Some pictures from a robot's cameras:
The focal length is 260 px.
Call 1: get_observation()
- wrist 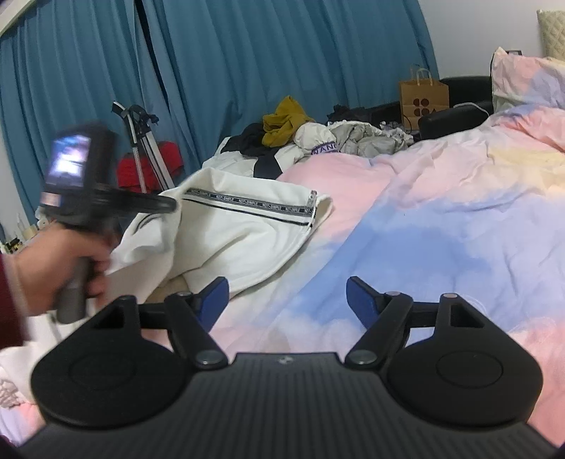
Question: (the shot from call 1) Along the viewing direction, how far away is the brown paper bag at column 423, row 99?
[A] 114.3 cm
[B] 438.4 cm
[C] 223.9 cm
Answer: A

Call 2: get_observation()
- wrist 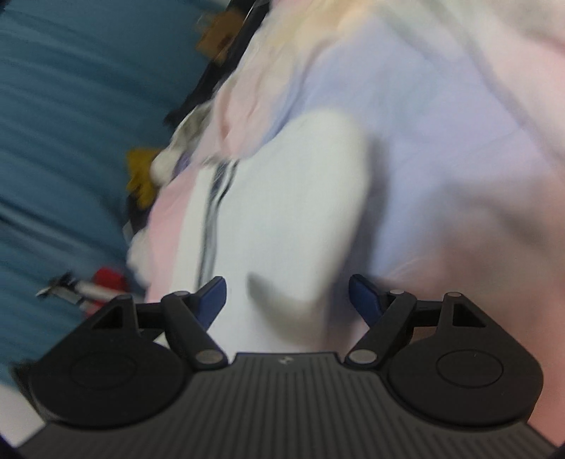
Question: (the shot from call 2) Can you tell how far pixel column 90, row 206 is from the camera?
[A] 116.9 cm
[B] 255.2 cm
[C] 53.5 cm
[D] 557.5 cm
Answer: A

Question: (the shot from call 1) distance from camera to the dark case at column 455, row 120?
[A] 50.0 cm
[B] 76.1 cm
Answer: B

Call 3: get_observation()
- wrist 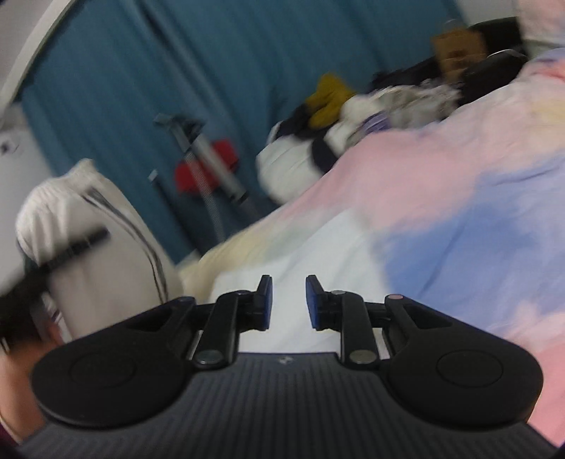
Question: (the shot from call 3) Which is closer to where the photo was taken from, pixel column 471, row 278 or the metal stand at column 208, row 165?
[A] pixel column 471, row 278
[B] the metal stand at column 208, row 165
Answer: A

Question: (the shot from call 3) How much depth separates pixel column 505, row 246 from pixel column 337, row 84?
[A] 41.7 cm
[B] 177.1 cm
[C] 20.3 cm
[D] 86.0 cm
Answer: D

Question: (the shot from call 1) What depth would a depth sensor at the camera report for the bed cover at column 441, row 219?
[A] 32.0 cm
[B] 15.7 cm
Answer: A

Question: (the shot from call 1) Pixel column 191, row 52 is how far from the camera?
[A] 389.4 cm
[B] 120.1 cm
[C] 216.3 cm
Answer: B

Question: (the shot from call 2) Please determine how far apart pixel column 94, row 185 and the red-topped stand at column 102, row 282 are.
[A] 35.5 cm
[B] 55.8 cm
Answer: B

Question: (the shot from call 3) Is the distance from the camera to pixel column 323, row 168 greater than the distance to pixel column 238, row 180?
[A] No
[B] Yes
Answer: A

